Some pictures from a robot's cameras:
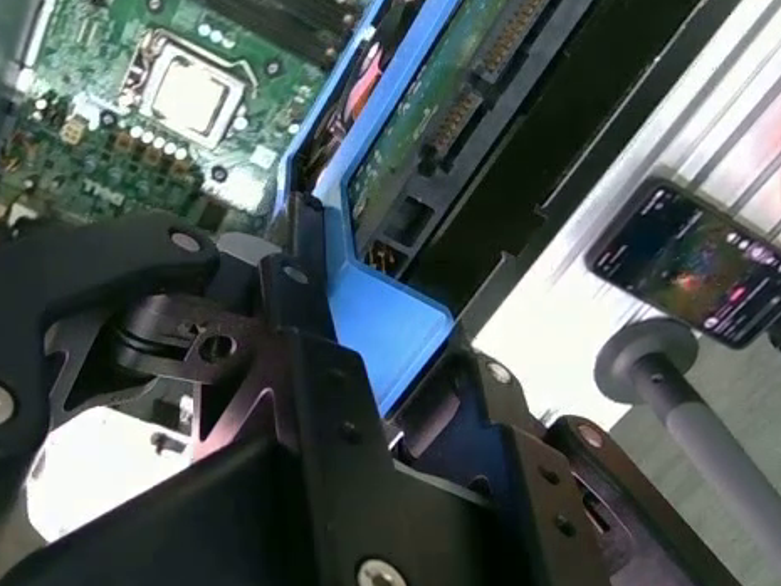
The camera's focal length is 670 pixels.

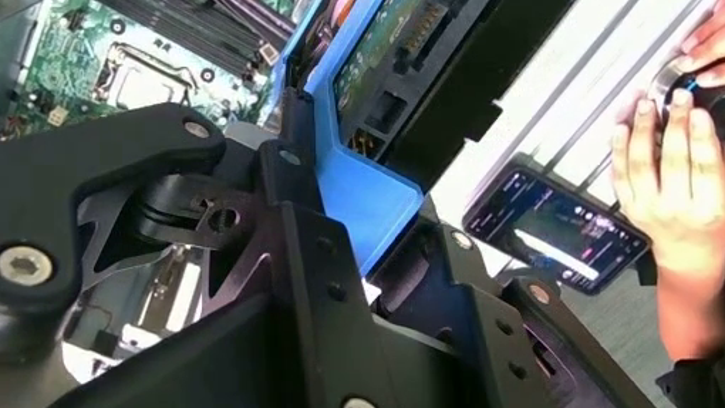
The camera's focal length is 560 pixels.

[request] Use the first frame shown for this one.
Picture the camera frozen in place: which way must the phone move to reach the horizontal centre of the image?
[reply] left
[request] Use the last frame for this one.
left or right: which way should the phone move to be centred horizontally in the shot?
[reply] left
